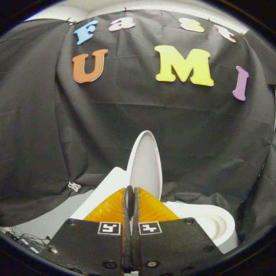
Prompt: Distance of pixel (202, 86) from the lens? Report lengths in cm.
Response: 67.9 cm

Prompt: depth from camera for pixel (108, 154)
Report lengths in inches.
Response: 41.3 in

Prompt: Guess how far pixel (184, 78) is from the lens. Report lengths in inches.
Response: 26.9 in

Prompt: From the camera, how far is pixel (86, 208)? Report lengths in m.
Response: 0.263 m

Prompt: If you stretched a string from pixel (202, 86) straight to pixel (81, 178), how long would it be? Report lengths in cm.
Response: 134.7 cm

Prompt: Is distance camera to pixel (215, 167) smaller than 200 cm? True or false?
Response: True

